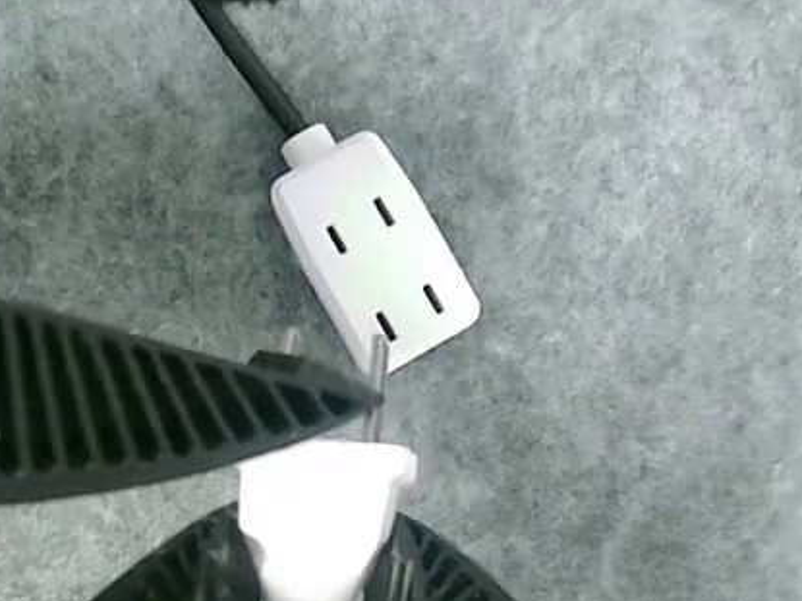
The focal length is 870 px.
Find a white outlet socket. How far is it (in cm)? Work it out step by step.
Pixel: (372, 265)
Opposite edges: (305, 136), (429, 350)
Apparent size = √((429 − 305)² + (350 − 136)²) = 247 px
True size ≈ 5.9 cm
Distance from the camera = focal length × true size / apparent size = 870 × 5.9 / 247 = 20.8 cm
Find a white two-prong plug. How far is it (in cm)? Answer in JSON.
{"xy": [314, 509], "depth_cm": 12.5}
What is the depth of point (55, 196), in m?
0.210
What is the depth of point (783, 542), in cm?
24.8
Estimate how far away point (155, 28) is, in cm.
20.8
